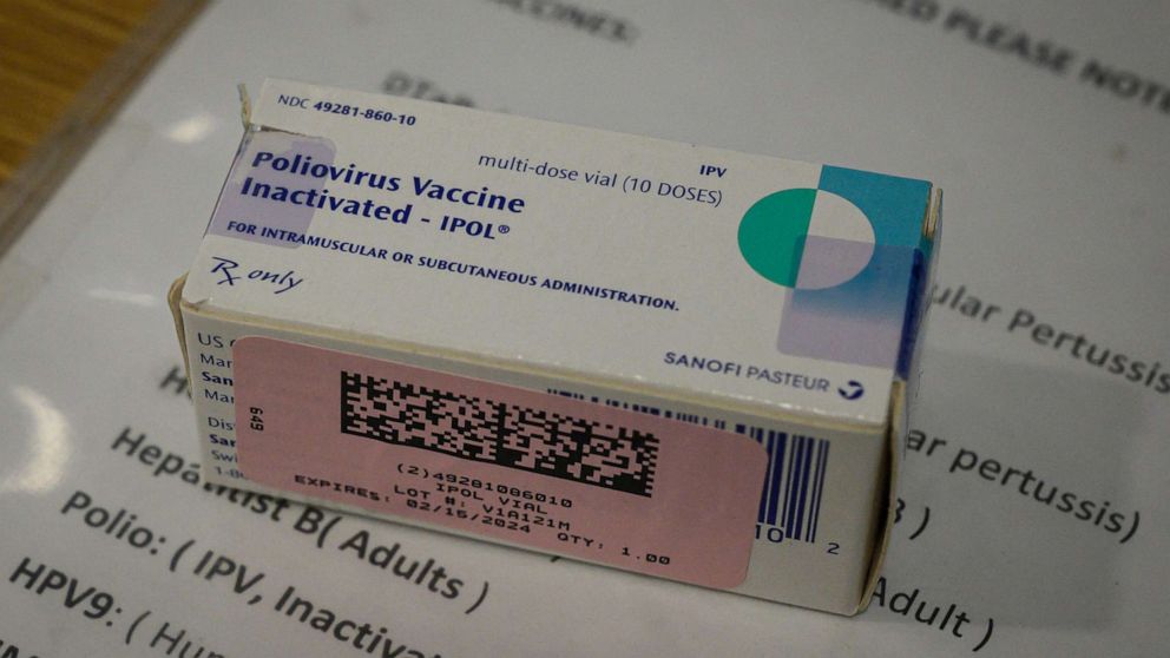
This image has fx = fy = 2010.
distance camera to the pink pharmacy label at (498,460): 201 mm.
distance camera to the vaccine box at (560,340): 192 mm.
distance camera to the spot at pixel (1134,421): 221 mm.
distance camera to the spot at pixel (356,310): 194 mm.
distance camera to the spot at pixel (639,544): 205 mm.
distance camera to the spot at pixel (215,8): 253 mm.
